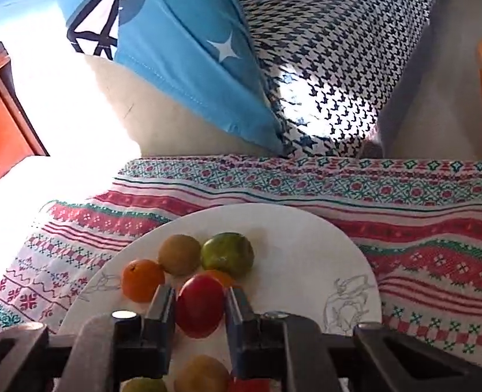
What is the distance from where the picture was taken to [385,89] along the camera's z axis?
68.5 centimetres

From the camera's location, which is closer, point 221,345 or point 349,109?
point 221,345

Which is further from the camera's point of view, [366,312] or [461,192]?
[461,192]

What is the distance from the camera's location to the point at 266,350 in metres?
0.09

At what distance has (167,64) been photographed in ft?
1.11

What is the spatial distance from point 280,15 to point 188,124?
23.6 cm

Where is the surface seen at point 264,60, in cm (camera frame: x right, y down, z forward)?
(2.4, -13.4, 41.3)

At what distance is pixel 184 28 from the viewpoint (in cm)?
31.3

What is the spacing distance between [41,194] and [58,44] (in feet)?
0.55

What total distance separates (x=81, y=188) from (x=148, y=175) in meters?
0.09

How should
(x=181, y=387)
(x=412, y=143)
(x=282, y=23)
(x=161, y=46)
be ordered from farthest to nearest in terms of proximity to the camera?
(x=412, y=143)
(x=282, y=23)
(x=161, y=46)
(x=181, y=387)

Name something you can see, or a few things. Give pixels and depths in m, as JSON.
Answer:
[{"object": "red tomato", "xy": [200, 305], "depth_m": 0.131}, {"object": "blue cover", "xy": [158, 26], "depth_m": 0.318}, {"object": "white plate", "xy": [320, 234], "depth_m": 0.265}]

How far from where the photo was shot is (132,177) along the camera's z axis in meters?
0.40

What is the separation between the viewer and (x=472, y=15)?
129.9 centimetres

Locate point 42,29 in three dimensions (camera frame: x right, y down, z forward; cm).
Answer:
(-20.0, -17.3, 38.4)

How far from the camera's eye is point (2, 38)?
43.1 centimetres

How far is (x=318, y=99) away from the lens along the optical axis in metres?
0.45

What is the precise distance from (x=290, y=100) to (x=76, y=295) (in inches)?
10.65
